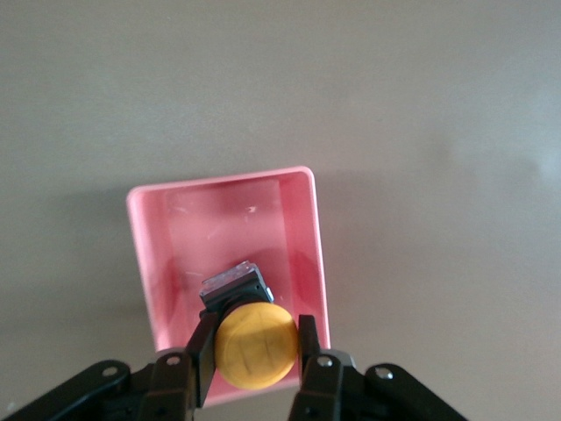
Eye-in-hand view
Is a yellow button visible? Return a boolean.
=> true
The pink bin located at (x=175, y=228) is how far from the camera? No need to be exact.
=> roughly 10 inches
